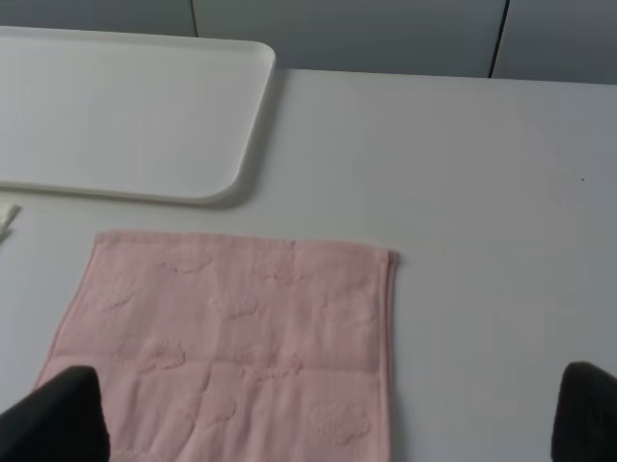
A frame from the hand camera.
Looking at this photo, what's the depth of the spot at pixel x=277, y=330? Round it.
Roughly 0.41 m.

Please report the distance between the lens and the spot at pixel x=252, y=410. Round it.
Roughly 0.38 m.

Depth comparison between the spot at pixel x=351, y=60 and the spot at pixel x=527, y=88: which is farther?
The spot at pixel x=351, y=60.

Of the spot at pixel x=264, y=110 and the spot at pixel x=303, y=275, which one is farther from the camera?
The spot at pixel x=264, y=110.

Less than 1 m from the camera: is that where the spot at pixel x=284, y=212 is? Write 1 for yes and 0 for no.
1

